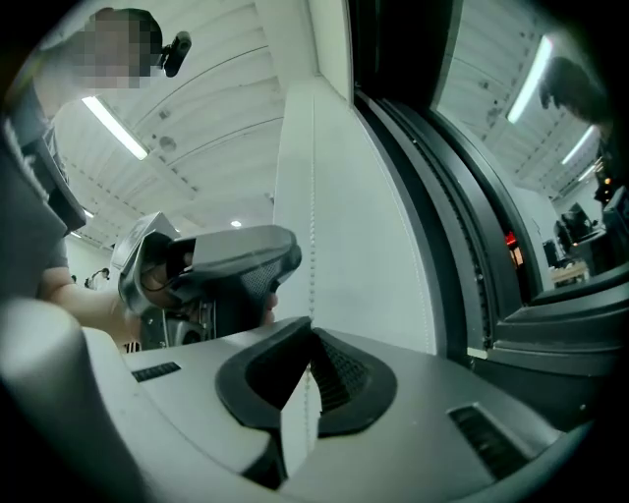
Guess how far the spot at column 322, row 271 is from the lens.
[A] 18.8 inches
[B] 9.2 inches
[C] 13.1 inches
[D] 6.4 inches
[B]
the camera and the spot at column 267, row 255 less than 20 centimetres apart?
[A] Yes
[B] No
[A]
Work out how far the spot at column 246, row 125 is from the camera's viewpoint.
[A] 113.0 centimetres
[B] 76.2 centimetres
[A]
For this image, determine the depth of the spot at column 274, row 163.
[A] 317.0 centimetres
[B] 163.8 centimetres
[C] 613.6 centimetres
[B]
